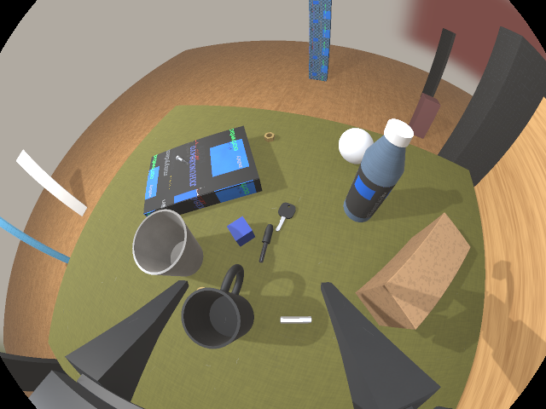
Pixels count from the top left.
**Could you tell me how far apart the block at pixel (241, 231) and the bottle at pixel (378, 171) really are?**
about 7.5 inches

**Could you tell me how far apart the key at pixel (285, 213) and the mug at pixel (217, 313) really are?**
about 7.1 inches

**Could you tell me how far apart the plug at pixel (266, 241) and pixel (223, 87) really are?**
about 98.3 inches

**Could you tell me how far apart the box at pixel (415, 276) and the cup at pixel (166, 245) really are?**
about 13.2 inches

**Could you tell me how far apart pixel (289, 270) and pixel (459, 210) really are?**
about 14.6 inches

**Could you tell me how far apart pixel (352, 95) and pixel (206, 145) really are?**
about 83.3 inches

